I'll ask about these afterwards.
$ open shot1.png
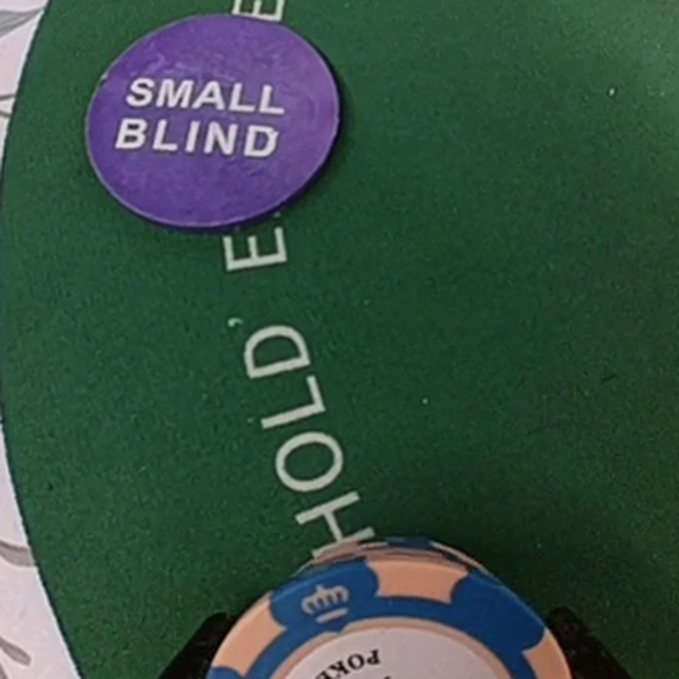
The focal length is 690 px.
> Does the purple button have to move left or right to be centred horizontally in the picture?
right
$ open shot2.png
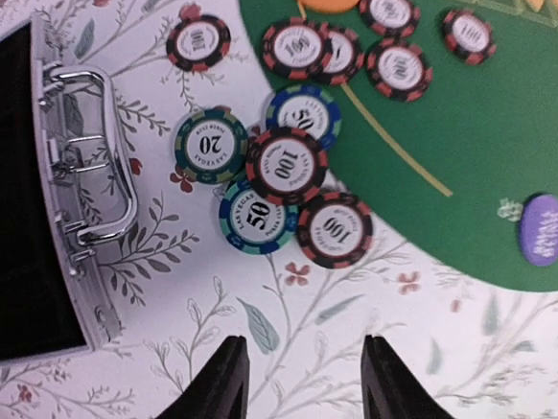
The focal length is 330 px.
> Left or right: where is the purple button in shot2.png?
right
